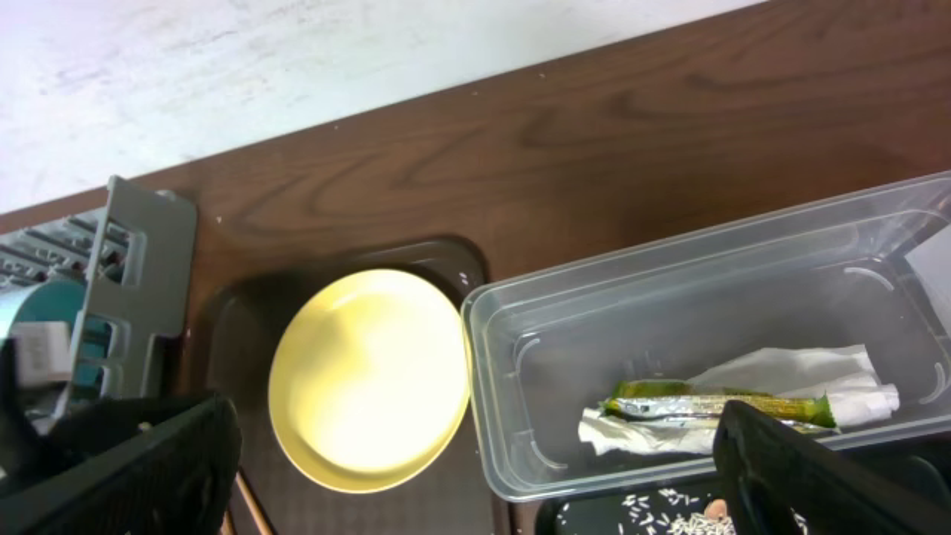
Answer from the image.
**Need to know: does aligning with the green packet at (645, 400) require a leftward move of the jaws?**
no

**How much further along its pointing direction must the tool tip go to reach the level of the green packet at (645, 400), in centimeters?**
I'd say 19.0 cm.

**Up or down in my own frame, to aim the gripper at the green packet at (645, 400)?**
It's down.

